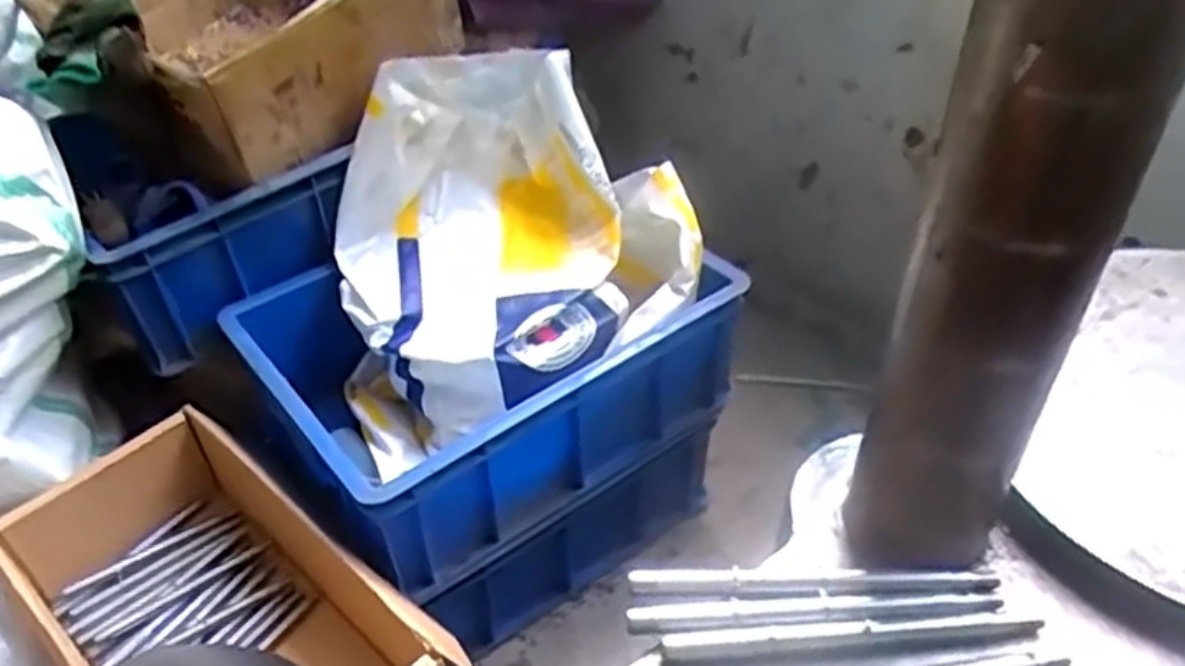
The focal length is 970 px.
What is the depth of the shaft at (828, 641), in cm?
41.9
